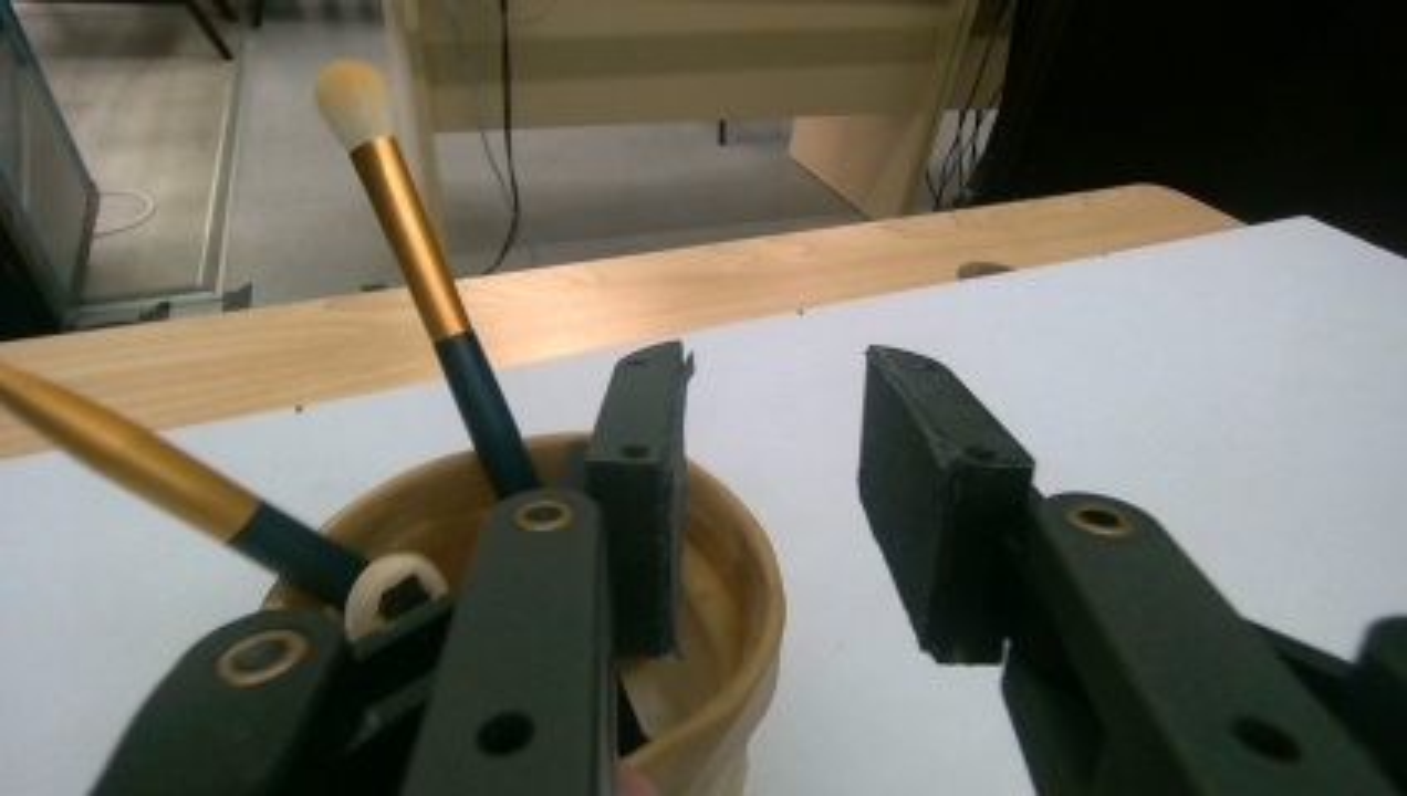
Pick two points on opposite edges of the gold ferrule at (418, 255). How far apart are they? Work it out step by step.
Real size ≈ 3.3 cm
Edges: (371, 144), (452, 333)
Size in the image = √((452 - 371)² + (333 - 144)²) = 206 px
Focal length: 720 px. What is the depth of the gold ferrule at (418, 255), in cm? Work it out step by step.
Distance from the camera = focal length · real size / size in the image = 720 · 3.3 / 206 = 11.5 cm
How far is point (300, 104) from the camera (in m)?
2.32
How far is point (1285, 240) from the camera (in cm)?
43.6
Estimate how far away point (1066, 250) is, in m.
0.44
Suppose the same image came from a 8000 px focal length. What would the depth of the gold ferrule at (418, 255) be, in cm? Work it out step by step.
Distance from the camera = focal length · real size / size in the image = 8000 · 3.3 / 206 = 128.2 cm
